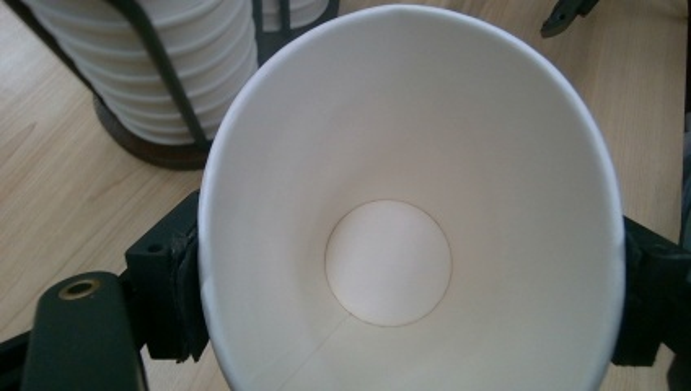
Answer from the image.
<question>Based on this photo, what's the distance between the point at (219, 87) and the point at (66, 316) (m)?</question>
<answer>0.14 meters</answer>
<question>Locate the table with one point.</question>
<answer>(57, 196)</answer>
<question>Locate a dark holder and estimate the distance from the camera (m).</question>
<answer>(139, 142), 0.20 meters</answer>
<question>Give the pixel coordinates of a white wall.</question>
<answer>no white wall visible</answer>
<question>Give me the depth of the point at (57, 217). [m]</question>
<answer>0.19 meters</answer>
<question>please estimate depth for the paper cup at (408, 220)
[m]</question>
<answer>0.15 meters</answer>
